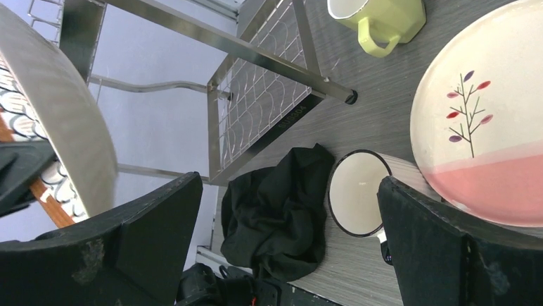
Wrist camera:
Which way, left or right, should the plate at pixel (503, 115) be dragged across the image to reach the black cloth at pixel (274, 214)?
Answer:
left
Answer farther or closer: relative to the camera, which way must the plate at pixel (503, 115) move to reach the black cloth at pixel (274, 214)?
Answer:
farther
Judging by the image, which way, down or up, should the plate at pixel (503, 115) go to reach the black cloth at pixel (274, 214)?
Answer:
down
